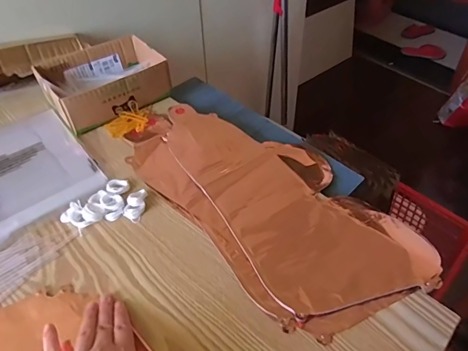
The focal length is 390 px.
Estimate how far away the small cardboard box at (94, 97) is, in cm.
66.0
